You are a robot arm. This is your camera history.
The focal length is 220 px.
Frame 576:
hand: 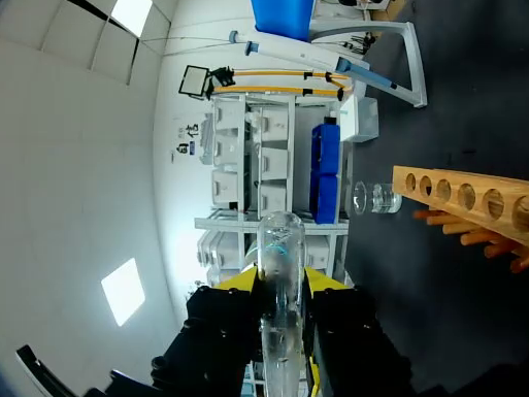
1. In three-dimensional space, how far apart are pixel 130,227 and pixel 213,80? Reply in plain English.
My estimate is 178.7 centimeters.
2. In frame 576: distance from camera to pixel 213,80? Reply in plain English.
Approximately 179.5 centimeters.
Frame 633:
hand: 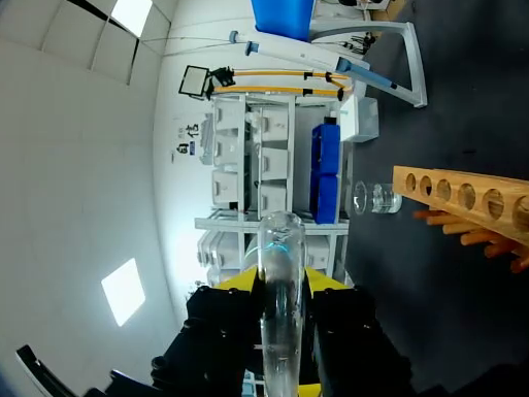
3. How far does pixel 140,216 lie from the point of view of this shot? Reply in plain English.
Somewhere near 230.5 centimeters.
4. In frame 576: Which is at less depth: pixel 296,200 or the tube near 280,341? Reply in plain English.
The closer one is the tube near 280,341.
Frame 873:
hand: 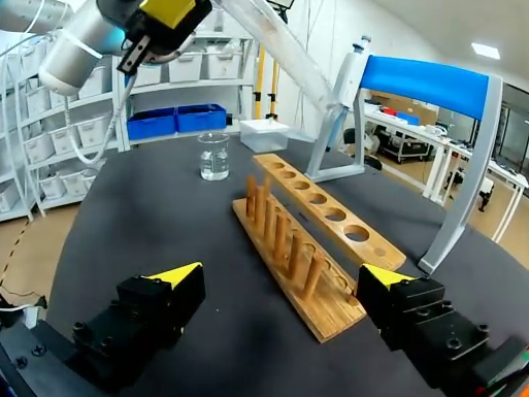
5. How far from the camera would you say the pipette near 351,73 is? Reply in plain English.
I'd say 30.0 centimeters.
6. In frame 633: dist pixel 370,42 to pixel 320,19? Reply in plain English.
I'd say 66.0 centimeters.
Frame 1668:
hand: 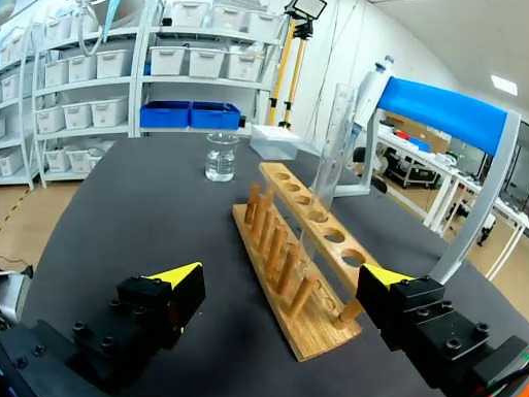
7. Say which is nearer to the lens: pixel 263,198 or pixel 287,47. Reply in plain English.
Pixel 263,198 is closest.
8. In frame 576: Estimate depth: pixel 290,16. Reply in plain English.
About 17.5 centimeters from the camera.
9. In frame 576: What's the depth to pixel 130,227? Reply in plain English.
I'd say 211.1 centimeters.
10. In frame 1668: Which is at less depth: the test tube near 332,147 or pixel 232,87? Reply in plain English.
Pretty sure it's the test tube near 332,147.
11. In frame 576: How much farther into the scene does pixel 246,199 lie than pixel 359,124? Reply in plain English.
Roughly 175.9 centimeters.
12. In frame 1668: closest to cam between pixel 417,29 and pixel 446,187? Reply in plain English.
Pixel 446,187 is the nearer one.
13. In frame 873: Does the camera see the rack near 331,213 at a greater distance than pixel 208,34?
no
